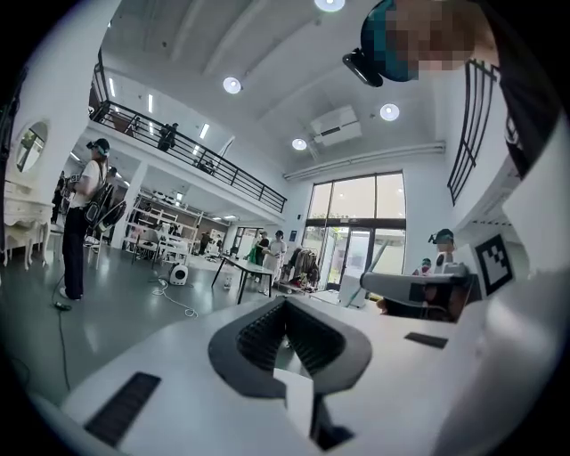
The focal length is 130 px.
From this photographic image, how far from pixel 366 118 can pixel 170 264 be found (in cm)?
734.9

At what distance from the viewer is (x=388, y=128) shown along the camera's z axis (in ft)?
10.354

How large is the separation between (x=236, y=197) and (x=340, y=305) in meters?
4.306

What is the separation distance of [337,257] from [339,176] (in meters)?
2.992

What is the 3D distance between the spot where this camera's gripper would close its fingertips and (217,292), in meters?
2.988

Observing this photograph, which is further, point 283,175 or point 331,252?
point 283,175

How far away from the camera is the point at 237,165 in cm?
495.7

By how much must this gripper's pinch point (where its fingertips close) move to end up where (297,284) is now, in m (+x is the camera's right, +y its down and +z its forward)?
(0.447, 1.726, 4.040)

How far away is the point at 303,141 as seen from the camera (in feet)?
13.074

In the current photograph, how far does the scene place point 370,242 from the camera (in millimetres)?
3508

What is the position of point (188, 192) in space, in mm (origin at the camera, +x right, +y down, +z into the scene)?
(-3553, -1375, 4310)

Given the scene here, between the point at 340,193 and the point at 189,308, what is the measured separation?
16.995ft

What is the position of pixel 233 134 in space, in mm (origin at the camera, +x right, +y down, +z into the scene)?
(-1899, -3643, 4310)

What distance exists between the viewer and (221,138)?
5171mm

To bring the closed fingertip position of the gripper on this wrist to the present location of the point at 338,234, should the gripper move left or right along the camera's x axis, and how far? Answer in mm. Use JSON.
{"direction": "right", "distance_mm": 1834}

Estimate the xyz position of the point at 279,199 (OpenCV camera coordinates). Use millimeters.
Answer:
(-204, -1357, 5857)

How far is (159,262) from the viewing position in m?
2.626

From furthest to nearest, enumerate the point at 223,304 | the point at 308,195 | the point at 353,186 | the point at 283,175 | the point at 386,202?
the point at 283,175 > the point at 308,195 > the point at 353,186 > the point at 386,202 > the point at 223,304

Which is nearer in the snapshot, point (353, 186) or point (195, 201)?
point (353, 186)

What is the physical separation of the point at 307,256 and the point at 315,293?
291.2 centimetres

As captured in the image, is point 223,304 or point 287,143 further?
point 287,143

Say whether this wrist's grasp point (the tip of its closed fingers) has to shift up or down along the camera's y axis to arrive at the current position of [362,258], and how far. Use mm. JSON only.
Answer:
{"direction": "down", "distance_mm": 802}

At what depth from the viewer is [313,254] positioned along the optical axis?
431.6cm

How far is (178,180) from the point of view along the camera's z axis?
349.1 centimetres

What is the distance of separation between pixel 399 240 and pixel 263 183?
4985 millimetres

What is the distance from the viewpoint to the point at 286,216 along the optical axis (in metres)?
5.733

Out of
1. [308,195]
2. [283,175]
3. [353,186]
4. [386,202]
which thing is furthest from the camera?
[283,175]
